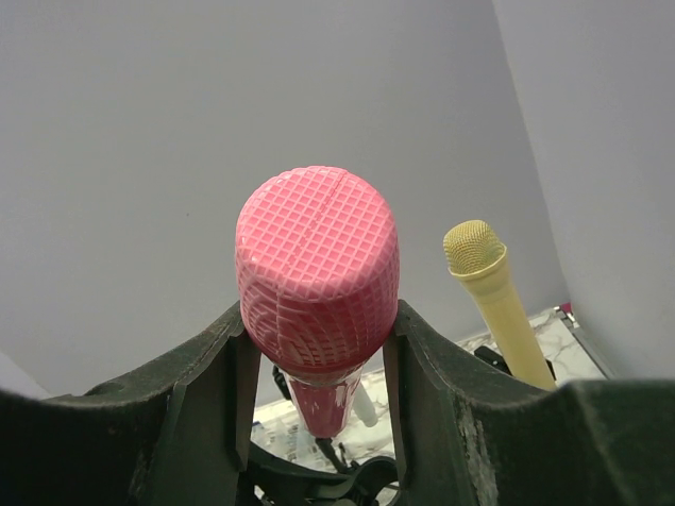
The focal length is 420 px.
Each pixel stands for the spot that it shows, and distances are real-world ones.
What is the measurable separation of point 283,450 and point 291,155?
0.587 m

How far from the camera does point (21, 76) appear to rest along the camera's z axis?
2.260 feet

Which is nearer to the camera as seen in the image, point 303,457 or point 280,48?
point 280,48

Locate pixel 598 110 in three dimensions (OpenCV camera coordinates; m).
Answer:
(0.314, -0.172, 0.494)

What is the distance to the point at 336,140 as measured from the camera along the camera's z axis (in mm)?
733

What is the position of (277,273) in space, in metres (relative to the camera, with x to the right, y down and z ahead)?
(-0.012, 0.004, 0.086)

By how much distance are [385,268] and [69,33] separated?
2.615 feet

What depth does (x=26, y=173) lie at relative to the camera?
0.764 meters

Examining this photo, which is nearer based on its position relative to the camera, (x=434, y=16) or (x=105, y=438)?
(x=105, y=438)

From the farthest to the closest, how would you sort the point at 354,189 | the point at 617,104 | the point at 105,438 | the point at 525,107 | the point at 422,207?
1. the point at 422,207
2. the point at 525,107
3. the point at 617,104
4. the point at 354,189
5. the point at 105,438

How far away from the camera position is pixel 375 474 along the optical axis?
36.2cm

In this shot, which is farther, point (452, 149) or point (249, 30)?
point (452, 149)

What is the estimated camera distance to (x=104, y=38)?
66.3 centimetres

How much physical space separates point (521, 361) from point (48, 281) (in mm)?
918

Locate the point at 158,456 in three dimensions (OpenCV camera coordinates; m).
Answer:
(-0.027, 0.031, 0.062)

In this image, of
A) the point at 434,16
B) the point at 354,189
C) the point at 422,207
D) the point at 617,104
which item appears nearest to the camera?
the point at 354,189

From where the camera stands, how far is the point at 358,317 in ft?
0.304

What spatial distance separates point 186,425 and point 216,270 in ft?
2.660

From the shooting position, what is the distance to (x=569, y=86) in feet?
1.769

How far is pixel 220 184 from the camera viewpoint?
0.771 metres

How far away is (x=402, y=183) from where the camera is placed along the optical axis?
0.768 meters

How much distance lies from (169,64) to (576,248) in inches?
29.84

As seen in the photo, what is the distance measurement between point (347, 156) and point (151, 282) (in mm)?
481
